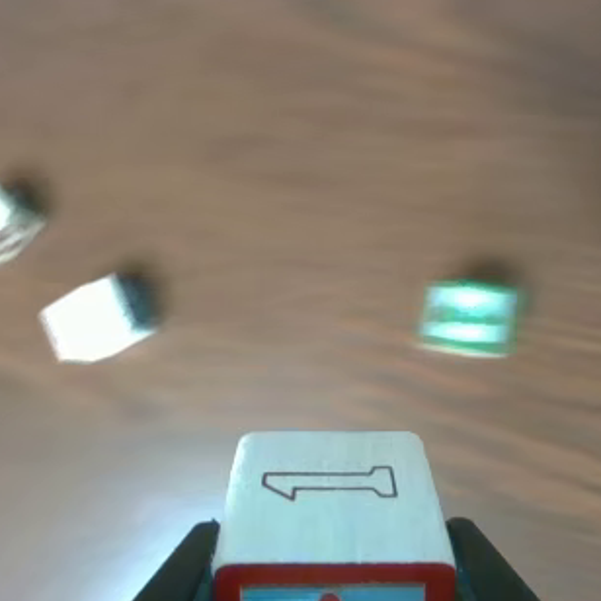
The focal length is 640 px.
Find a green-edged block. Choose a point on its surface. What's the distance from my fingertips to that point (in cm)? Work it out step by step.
Where the fingertips would meet: at (322, 570), depth ≈ 9.5 cm
Green-edged block: at (471, 309), depth ≈ 27.3 cm
Forward = object depth − fingertip depth = 27.3 − 9.5 = 17.8 cm
Right of the fingertips ≈ 6.4 cm
Down from the fingertips ≈ -4.7 cm
Total distance = √(forward² + right² + down²) = √(17.8² + 6.4² + (-4.7)²) = 19.5 cm
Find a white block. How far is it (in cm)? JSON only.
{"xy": [92, 324], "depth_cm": 30.8}
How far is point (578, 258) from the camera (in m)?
0.296
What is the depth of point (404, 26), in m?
0.320
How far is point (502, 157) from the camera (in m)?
0.306
